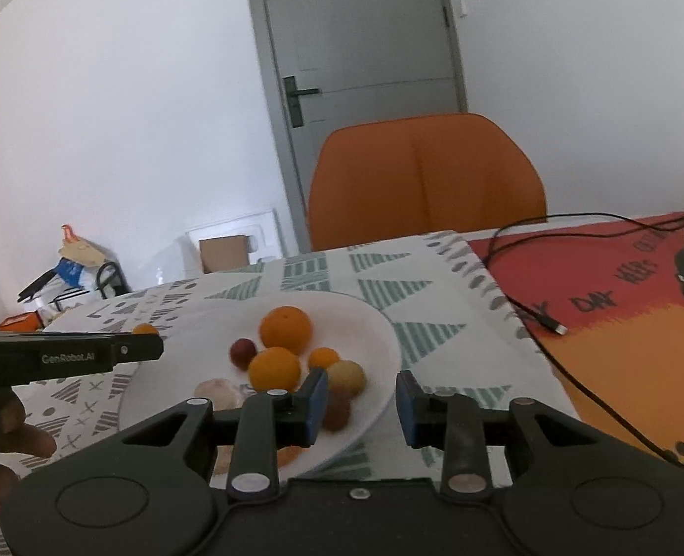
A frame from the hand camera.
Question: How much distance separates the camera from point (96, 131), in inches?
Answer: Roughly 58.4 in.

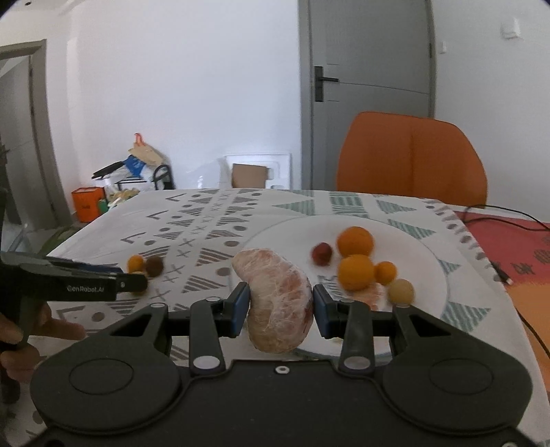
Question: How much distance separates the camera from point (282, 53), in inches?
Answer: Roughly 53.8 in.

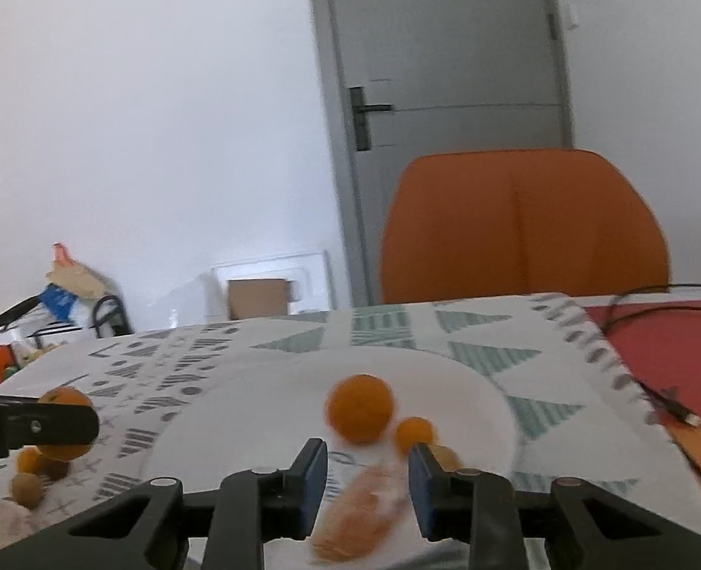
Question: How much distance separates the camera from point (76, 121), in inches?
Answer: Roughly 66.4 in.

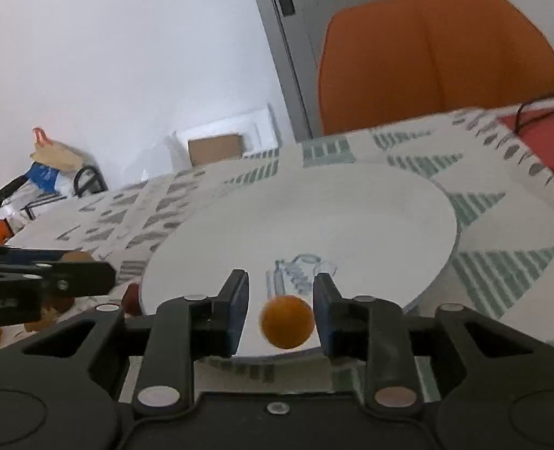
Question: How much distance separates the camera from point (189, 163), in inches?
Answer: Roughly 70.7 in.

